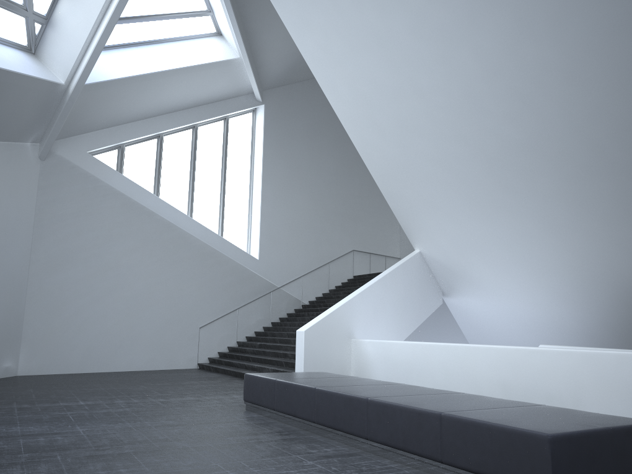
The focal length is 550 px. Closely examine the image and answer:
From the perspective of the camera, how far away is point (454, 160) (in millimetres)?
11696

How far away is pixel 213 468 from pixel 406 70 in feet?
26.6

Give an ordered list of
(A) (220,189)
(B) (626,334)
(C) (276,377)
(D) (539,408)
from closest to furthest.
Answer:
1. (D) (539,408)
2. (C) (276,377)
3. (B) (626,334)
4. (A) (220,189)

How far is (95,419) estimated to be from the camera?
7.58 metres

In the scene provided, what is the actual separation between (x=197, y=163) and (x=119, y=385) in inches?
353

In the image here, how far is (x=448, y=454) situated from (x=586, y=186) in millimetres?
6450

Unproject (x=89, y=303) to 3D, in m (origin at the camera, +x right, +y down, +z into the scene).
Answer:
(-6.24, 1.84, 15.13)

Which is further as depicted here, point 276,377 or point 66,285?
point 66,285

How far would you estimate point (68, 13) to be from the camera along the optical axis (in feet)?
40.5

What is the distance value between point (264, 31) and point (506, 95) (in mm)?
10167

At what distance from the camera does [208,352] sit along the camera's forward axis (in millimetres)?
17720

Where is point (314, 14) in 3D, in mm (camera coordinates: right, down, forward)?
(-32, -4562, 11267)

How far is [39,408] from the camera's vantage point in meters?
8.48

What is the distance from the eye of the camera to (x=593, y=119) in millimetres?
8303

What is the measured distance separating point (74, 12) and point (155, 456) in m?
10.6

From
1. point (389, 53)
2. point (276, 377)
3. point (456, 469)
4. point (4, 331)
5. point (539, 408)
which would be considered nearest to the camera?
point (456, 469)

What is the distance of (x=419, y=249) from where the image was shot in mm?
16551

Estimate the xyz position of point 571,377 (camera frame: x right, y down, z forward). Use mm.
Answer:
(3732, 2054, 8025)

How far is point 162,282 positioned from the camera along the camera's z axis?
55.1ft

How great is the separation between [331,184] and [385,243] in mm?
4209

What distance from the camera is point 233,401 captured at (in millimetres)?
9727

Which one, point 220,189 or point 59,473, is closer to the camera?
point 59,473

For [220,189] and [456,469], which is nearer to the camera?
[456,469]
